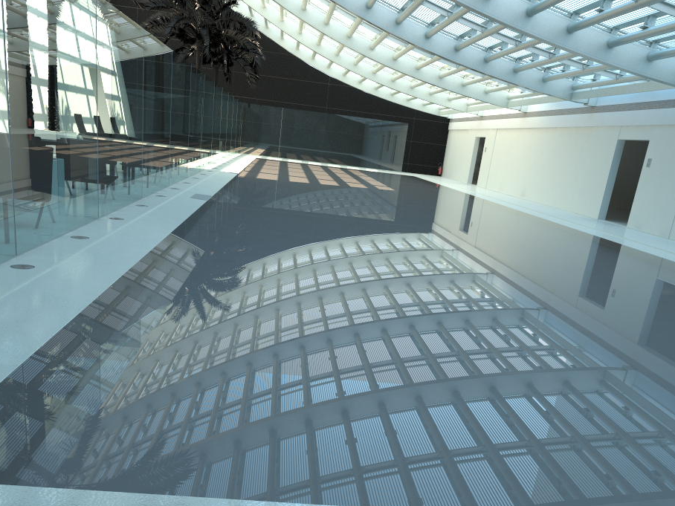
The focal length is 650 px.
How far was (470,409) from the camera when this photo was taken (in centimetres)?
370

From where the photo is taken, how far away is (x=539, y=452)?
3.22 m

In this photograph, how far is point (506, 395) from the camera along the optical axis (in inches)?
158

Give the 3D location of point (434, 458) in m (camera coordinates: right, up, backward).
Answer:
(0.47, -0.98, -3.01)

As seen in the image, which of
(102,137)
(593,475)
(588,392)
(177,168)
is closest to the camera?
(593,475)

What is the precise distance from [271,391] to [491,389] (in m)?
1.44

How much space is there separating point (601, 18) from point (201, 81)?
34.1 ft

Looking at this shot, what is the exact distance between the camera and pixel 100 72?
8752 millimetres

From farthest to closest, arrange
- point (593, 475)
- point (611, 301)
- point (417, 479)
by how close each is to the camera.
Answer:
point (611, 301) → point (593, 475) → point (417, 479)

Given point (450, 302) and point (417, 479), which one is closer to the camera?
point (417, 479)

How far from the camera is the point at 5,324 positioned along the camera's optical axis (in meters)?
4.20

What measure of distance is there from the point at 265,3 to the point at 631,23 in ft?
64.9

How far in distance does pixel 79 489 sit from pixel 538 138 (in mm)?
25486

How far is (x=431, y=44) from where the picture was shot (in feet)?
68.0

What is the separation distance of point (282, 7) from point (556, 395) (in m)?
27.0

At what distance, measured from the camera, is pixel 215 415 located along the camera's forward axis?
3.21m

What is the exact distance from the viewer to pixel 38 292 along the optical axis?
198 inches

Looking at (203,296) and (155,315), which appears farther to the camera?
(203,296)

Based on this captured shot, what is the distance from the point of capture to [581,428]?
3616 mm

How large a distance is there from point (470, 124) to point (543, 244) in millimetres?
23949

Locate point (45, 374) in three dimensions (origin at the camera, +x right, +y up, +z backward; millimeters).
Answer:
(-1605, -661, -3485)

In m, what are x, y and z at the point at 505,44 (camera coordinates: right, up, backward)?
(4.65, 5.64, -19.45)

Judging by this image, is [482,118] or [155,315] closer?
[155,315]
